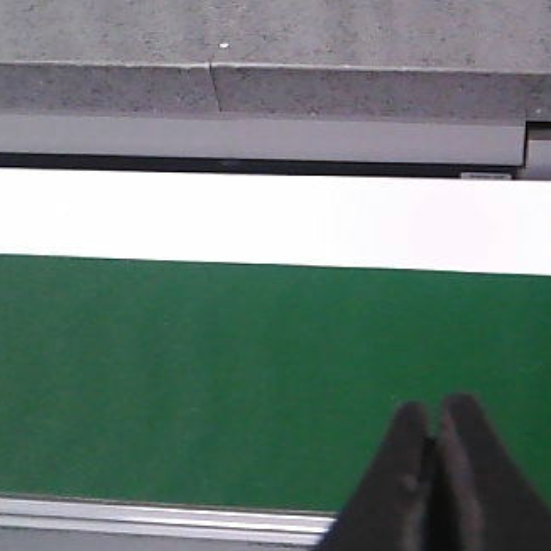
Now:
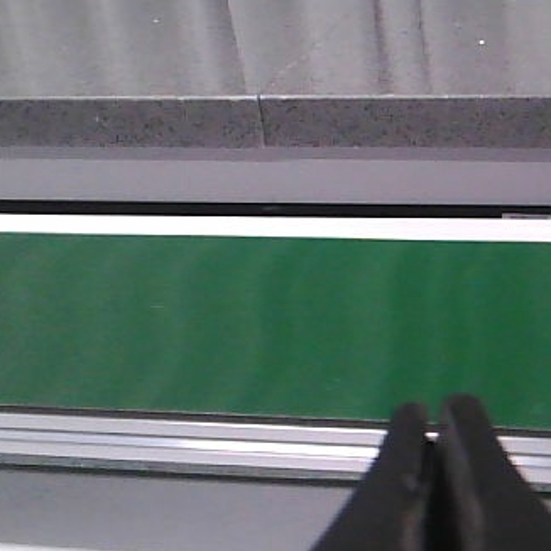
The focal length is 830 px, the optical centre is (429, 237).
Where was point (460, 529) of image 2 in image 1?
on the gripper
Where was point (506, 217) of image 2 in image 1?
[464, 176]
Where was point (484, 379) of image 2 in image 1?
hidden
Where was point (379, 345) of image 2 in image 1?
[345, 412]
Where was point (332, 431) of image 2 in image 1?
[306, 520]
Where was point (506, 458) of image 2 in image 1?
on the gripper
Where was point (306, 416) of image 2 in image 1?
[282, 505]
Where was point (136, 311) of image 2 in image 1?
[111, 366]
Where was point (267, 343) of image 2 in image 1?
[241, 410]
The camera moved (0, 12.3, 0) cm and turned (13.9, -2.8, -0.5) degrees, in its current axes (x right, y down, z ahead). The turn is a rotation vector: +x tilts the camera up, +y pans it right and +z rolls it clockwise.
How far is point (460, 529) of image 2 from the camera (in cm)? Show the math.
Match in image 1: it moves with the camera, so can't triangulate
Depth by eye ~ 8.4 cm
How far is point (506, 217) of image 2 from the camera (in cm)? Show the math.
Match in image 1: (464, 176)
Lens distortion: small
Corrected for the turn = (464, 176) rotated by (-13.9, 2.8, 0.5) degrees = (505, 379)
Parallax in y = 379 - 217 = 162 px
Pixels from centre = 379 - 237 = 142 px
Depth = (focal length * move down - pixels from centre * move ahead) / parallax = (830 * 12.3 - 142 * 0) / 162 = (10209 - 0) / 162 = 10209 / 162 = 63.0 cm
